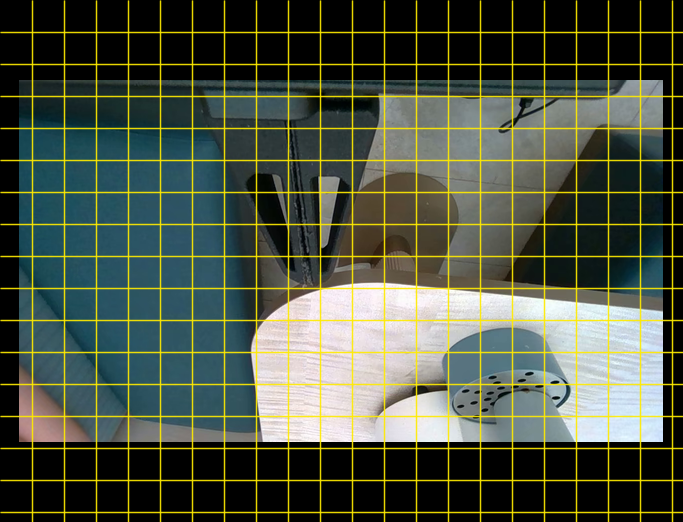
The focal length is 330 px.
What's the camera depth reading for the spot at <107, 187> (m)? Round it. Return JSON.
{"estimate_m": 0.56}
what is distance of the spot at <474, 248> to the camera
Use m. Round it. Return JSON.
{"estimate_m": 1.22}
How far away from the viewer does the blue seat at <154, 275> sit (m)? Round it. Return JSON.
{"estimate_m": 0.68}
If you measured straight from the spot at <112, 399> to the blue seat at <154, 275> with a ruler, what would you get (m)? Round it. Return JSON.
{"estimate_m": 0.74}
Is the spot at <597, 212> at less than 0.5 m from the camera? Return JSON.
{"estimate": false}
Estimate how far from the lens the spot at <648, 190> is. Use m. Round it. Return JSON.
{"estimate_m": 0.68}
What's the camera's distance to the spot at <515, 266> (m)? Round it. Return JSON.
{"estimate_m": 1.21}
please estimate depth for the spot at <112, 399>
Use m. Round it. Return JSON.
{"estimate_m": 1.11}
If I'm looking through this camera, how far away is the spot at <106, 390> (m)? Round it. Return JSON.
{"estimate_m": 1.07}
